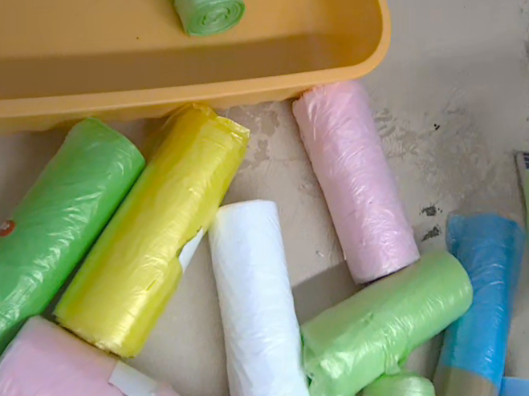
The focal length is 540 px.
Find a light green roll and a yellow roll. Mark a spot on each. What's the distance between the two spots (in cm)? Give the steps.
Light green roll: at (362, 337), depth ≈ 32.4 cm
Yellow roll: at (116, 297), depth ≈ 27.2 cm
Gap across the image ≈ 13.0 cm
Depth gap = 32.4 - 27.2 = 5.2 cm
Total distance = √(gap across the image² + depth gap²) = √(13.0² + 5.2²) = 14.0 cm
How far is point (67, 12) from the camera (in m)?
0.332
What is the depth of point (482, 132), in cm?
50.0
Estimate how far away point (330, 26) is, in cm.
42.5
